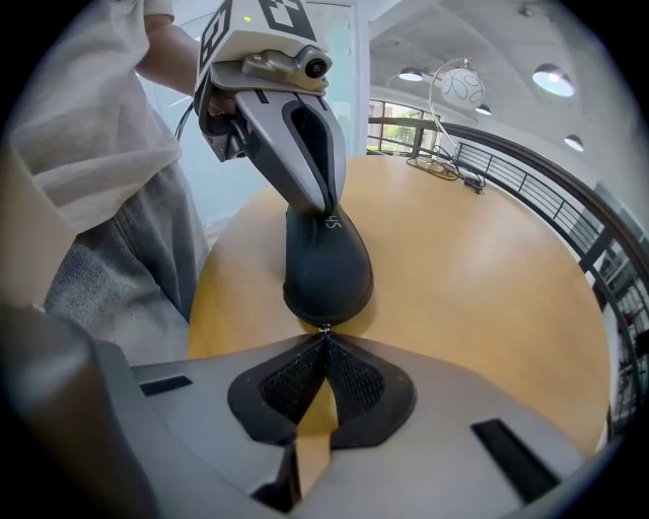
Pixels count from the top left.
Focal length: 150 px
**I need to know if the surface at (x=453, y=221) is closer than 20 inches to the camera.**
yes

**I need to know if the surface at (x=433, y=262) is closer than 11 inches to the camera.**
yes

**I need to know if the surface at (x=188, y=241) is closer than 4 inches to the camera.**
no

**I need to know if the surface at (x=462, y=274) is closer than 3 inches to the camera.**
no

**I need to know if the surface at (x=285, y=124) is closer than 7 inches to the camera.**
yes

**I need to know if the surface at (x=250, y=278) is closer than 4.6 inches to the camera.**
no

